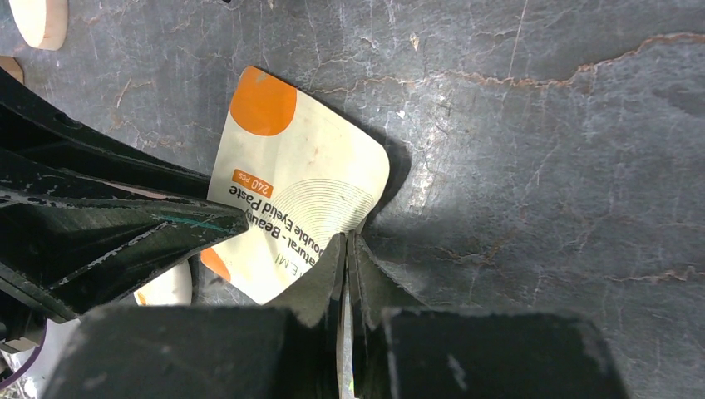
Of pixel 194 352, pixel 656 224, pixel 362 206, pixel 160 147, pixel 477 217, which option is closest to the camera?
pixel 194 352

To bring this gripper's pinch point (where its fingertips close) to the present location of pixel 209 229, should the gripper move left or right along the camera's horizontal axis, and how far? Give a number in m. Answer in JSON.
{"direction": "left", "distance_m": 0.064}

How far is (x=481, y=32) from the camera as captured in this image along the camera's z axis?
4.28 inches

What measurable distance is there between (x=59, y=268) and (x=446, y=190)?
0.154 metres

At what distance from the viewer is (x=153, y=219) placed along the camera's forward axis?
15.1 cm

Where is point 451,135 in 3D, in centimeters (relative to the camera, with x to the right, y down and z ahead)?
(3.4, -2.2, 12.0)

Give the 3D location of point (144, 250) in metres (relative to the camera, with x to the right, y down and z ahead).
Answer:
(-0.092, 0.022, 0.160)

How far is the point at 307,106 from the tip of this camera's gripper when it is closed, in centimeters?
5.9

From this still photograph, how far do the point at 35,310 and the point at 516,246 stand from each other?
0.183 metres

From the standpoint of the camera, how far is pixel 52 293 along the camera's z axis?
0.453 feet

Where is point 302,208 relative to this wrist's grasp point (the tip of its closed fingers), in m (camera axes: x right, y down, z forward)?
(-0.020, -0.013, 0.012)

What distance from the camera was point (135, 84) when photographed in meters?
0.237

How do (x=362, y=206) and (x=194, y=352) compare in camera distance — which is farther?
(x=362, y=206)

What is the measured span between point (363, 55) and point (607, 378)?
12.6 centimetres

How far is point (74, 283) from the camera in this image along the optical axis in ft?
0.485

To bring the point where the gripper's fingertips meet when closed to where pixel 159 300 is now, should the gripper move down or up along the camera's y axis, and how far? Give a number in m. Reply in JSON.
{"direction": "down", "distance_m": 0.048}

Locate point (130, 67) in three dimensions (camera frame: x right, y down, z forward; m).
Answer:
(-0.146, -0.088, 0.236)

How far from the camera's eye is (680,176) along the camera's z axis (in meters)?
0.089

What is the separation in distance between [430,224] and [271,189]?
0.251 ft

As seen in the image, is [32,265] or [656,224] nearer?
[656,224]

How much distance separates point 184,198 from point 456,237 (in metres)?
0.116

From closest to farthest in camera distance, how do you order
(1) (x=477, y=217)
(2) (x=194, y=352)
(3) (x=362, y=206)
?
(2) (x=194, y=352) < (1) (x=477, y=217) < (3) (x=362, y=206)

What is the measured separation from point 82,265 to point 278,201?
83 millimetres

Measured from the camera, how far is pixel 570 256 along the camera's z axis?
107 mm

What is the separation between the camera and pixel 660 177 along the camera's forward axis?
91 millimetres

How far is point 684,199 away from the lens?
89 mm

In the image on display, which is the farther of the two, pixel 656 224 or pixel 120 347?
pixel 656 224
